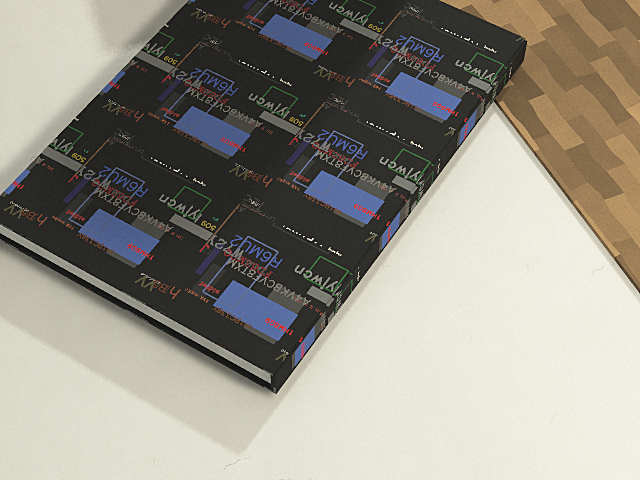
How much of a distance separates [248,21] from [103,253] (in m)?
0.122

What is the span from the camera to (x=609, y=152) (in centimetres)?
54.0

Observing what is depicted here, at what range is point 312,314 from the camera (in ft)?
1.579

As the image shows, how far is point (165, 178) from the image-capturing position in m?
0.515

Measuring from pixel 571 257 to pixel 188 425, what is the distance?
0.494ft

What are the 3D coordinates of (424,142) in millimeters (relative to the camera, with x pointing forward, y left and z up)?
(526, -38, 36)

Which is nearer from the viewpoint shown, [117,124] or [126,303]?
[126,303]

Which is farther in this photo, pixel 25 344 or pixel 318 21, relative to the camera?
pixel 318 21

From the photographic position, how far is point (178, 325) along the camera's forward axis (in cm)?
48.6

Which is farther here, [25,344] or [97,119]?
[97,119]

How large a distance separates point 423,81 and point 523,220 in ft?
0.220

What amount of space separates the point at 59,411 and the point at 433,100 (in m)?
0.181

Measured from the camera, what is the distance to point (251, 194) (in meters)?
0.511

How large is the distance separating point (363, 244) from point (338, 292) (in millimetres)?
21

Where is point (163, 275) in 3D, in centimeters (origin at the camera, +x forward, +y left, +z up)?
(49.0, 5.4, -1.2)

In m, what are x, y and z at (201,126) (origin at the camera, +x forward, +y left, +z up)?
(0.530, 0.044, 0.042)

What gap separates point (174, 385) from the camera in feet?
1.578

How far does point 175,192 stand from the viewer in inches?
20.12

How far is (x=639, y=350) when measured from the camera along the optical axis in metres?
0.491

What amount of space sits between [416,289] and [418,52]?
0.335 ft

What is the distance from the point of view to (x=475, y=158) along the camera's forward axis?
1.773 feet
